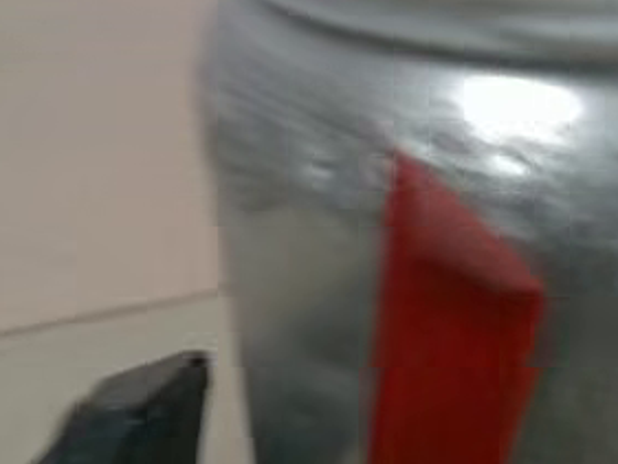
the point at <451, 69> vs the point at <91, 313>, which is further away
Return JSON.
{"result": "point at <91, 313>"}
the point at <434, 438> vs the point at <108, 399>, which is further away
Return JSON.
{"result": "point at <108, 399>"}
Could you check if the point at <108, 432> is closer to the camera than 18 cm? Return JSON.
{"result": true}
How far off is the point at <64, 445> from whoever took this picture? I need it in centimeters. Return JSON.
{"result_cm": 7.2}
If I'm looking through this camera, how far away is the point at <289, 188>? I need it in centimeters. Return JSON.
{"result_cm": 6.4}
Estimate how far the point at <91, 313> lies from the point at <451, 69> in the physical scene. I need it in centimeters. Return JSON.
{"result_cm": 17.2}
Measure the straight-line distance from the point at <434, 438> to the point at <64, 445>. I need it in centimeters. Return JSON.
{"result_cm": 3.2}
